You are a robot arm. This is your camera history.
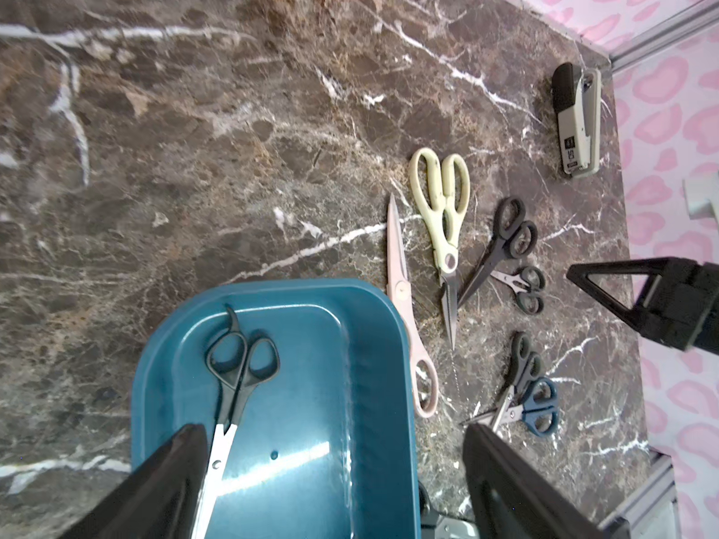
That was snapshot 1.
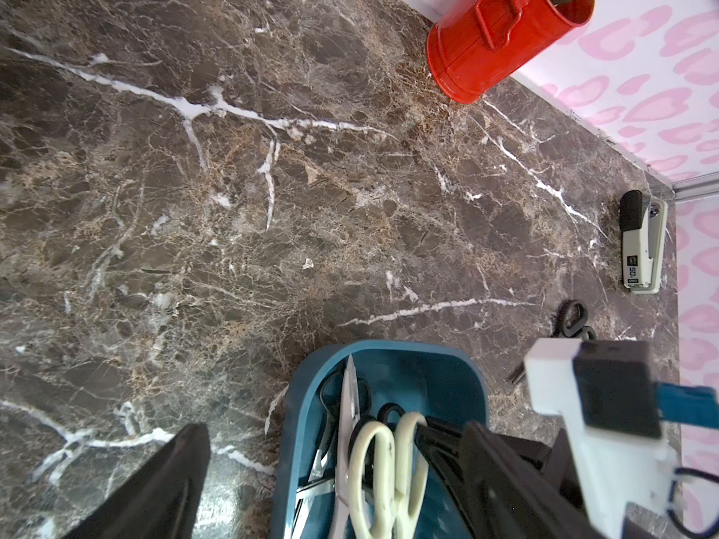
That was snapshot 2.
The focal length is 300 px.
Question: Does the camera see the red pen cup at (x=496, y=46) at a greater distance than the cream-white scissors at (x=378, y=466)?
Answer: Yep.

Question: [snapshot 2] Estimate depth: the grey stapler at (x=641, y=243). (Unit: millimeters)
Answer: About 505 millimeters.

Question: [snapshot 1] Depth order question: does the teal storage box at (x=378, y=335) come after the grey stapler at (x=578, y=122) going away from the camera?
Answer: Nope.

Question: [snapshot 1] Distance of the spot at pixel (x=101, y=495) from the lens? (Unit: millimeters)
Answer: Looks like 169 millimeters.

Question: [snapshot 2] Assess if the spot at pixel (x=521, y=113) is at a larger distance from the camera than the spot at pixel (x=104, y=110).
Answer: Yep.

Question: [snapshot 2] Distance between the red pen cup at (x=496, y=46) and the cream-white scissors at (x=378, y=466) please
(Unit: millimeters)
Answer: That's roughly 348 millimeters.

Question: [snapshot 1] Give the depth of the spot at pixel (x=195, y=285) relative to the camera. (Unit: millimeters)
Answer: About 203 millimeters from the camera.

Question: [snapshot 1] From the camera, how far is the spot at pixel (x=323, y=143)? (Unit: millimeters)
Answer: The depth is 264 millimeters.

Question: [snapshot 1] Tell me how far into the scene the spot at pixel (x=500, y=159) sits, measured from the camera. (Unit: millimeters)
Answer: Roughly 400 millimeters.

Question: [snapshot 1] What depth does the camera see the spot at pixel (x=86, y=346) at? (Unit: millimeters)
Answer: The camera is 169 millimeters from the spot at pixel (x=86, y=346).

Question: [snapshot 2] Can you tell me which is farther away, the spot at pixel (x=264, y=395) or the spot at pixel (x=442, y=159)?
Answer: It's the spot at pixel (x=442, y=159).

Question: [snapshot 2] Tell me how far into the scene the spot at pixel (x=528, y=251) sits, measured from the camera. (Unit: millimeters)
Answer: 406 millimeters from the camera.

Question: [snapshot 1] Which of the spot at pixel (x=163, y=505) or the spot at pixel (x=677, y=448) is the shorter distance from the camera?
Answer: The spot at pixel (x=163, y=505), I think.

